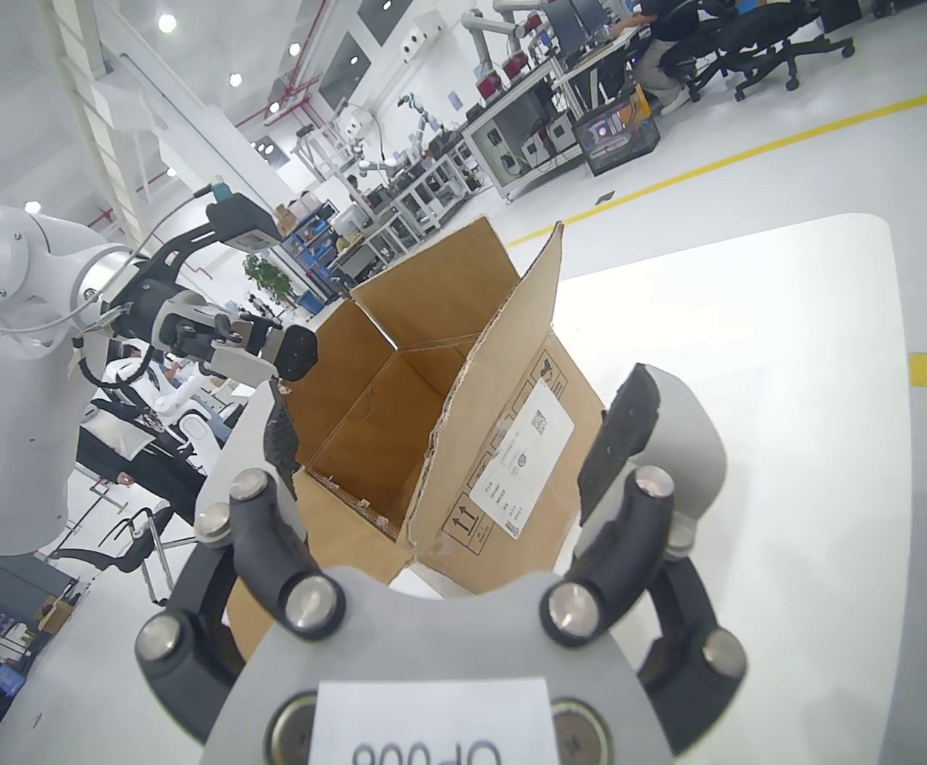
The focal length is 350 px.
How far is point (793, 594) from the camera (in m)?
0.22
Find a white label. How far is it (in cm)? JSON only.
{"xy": [484, 721], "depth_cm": 4.6}
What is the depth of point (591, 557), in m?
0.07
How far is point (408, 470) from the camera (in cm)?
49.4
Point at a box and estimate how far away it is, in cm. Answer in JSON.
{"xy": [423, 375], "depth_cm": 50.2}
